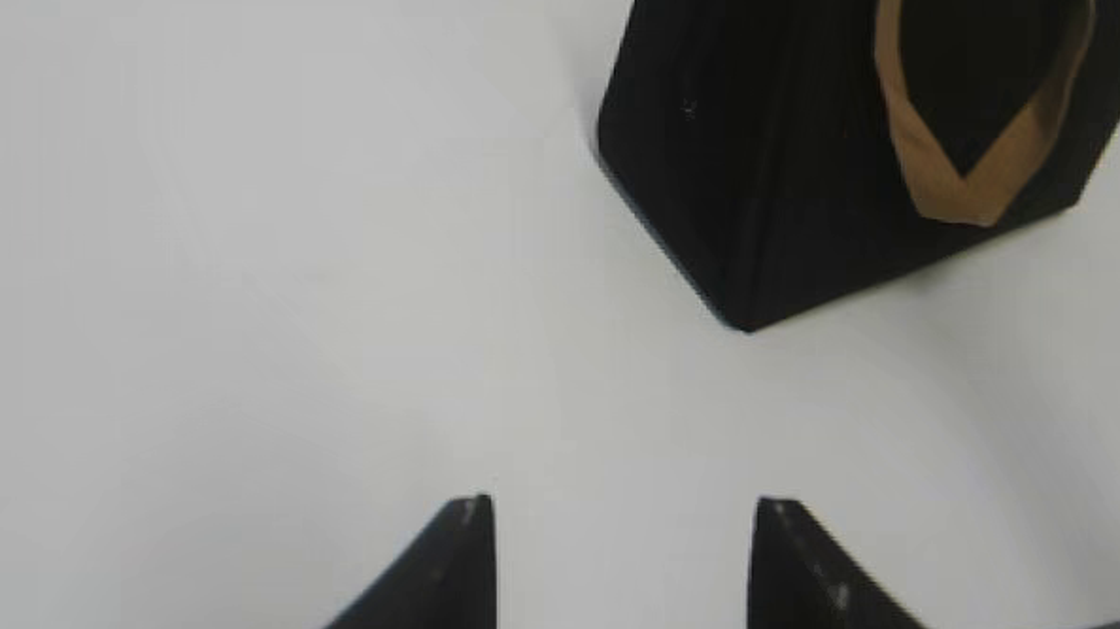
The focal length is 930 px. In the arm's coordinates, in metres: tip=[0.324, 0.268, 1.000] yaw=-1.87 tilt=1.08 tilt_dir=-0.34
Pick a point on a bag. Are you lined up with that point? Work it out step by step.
Bag: at (811, 102)
Going straight down, the gripper lands: below the image
Gap right in the image ≈ 0.086 m
Gap up in the image ≈ 0.257 m
Image right, in the arm's axes = (cos(yaw), sin(yaw)) = (cos(-1.87), sin(-1.87)) = (-0.295, -0.956)
Image up, in the arm's axes = (-sin(yaw), cos(yaw)) = (0.956, -0.295)
Move = gap right × image right + gap up × image up = 0.086 × (-0.295, -0.956) + 0.257 × (0.956, -0.295) = (0.220, -0.158) m
Target = tip + move = (0.324, 0.268) + (0.220, -0.158) = (0.544, 0.110) m
Distance to move = √(0.220² + (-0.158)²) = 0.271 m
Lined up (within 0.02 m)? 0.271 ≥ 0.02, so no
